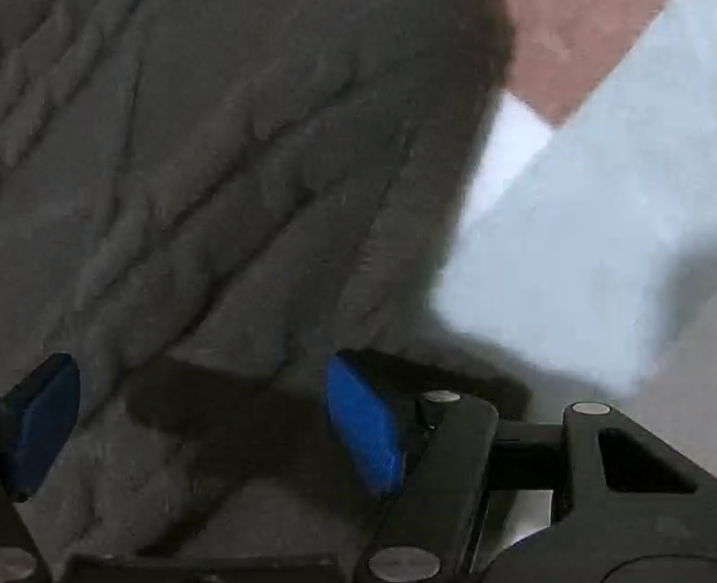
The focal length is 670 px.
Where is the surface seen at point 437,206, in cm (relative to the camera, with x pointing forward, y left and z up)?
(16.7, -2.0, 2.1)

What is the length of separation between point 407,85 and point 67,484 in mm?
140

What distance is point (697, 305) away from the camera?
0.462 ft

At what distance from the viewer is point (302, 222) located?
0.162m

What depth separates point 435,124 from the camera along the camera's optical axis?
0.557 ft

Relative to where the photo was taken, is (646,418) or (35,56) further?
(35,56)

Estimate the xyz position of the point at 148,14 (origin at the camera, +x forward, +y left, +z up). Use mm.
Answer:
(210, 70, 96)

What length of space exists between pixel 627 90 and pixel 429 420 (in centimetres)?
10.5

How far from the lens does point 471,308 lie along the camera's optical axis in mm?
159

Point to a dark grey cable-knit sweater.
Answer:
(117,126)

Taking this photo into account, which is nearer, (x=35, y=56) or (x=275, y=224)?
(x=275, y=224)

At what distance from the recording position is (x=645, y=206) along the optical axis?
5.89 inches

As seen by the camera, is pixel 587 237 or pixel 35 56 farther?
pixel 35 56

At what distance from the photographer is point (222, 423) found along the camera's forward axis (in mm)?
156

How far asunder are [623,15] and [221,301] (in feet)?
0.425

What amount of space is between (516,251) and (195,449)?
3.53 inches

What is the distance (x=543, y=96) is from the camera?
0.537 feet

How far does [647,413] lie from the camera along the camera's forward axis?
0.139m
